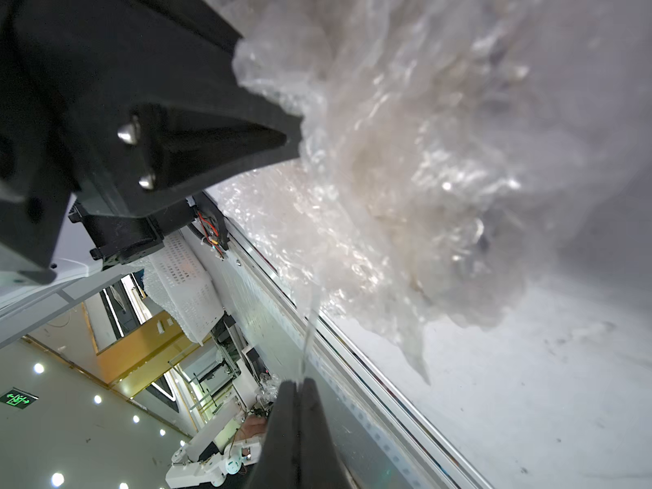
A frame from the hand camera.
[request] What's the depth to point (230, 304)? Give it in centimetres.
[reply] 64.0 cm
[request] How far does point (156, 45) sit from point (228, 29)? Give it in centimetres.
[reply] 1.8 cm
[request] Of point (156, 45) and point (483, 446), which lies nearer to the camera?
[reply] Point (156, 45)
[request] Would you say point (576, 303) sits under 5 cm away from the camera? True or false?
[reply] False
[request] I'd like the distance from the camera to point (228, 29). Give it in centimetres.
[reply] 6.8 cm
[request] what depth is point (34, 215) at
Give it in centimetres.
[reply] 6.8 cm
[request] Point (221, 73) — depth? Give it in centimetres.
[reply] 6.8 cm
